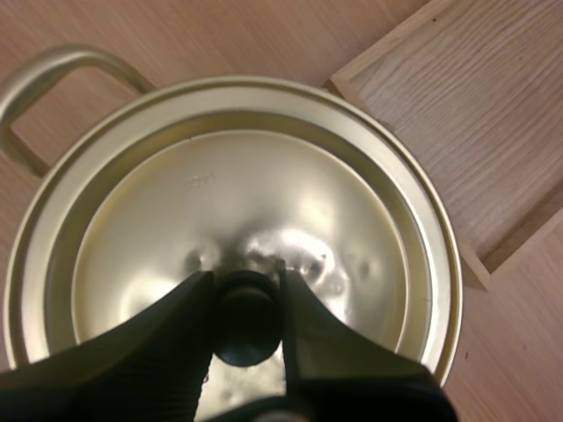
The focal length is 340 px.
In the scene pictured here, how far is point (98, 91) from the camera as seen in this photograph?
7.43 inches

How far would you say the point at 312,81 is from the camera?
8.31 inches

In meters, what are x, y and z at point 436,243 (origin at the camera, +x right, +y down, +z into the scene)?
(0.062, 0.014, 0.142)

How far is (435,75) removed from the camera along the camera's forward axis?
216 mm

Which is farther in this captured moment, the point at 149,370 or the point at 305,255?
the point at 305,255

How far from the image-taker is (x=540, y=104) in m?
0.23

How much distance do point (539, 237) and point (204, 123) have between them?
214 mm

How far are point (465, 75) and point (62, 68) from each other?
22.3cm

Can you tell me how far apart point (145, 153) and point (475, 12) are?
0.738ft

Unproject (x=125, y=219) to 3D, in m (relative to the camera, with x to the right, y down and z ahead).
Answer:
(-0.064, 0.004, 0.135)

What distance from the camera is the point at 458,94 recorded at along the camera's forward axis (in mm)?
220

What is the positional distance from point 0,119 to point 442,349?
0.18 metres

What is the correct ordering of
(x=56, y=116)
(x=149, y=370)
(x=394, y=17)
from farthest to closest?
(x=394, y=17), (x=56, y=116), (x=149, y=370)

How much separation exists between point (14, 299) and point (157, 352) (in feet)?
0.25

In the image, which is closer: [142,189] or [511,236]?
[142,189]

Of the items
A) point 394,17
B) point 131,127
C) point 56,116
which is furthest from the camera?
point 394,17

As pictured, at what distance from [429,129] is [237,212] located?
14.4 cm

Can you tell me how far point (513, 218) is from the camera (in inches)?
8.97

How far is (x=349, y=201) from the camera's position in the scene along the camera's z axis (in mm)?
144

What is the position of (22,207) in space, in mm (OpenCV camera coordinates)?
(-143, -1, 183)

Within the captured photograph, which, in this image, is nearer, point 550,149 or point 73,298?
point 73,298

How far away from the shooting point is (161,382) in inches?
3.26

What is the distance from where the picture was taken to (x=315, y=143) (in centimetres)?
14.2
